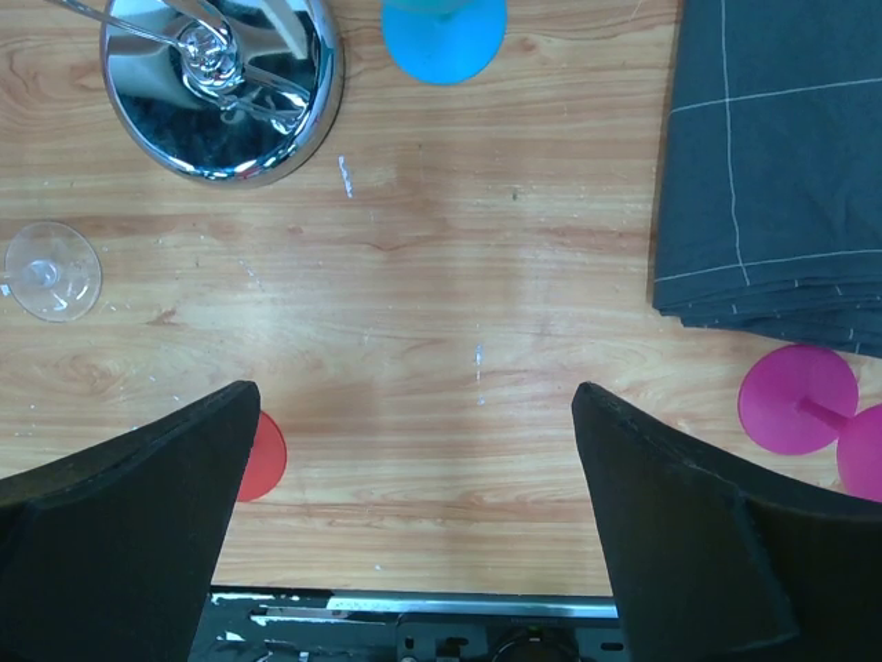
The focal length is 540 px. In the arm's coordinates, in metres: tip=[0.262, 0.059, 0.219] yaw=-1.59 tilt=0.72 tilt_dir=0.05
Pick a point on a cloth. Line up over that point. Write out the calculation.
Cloth: at (769, 244)
Going straight down, the gripper lands at: (445, 311)
Error right in the picture ≈ 0.190 m
Error up in the picture ≈ 0.045 m
Picture right, in the arm's axes = (cos(yaw), sin(yaw)) = (cos(-1.59), sin(-1.59)) = (-0.019, -1.000)
Picture up, in the arm's axes = (-sin(yaw), cos(yaw)) = (1.000, -0.019)
Move = error right × picture right + error up × picture up = 0.190 × (-0.019, -1.000) + 0.045 × (1.000, -0.019) = (0.041, -0.191) m
Target = tip + move = (0.262, 0.059) + (0.041, -0.191) = (0.303, -0.132) m
Distance to move = √(0.041² + (-0.191)²) = 0.195 m
Already lined up (within 0.02 m)? 0.195 ≥ 0.02, so no
